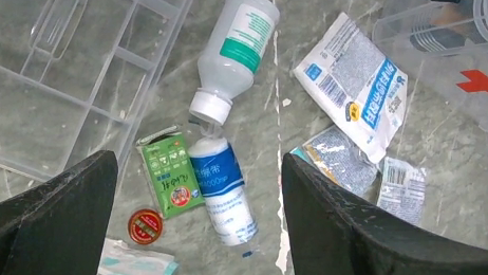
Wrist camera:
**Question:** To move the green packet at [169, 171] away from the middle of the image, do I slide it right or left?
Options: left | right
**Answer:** left

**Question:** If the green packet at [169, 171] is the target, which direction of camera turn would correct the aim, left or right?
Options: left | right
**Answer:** left

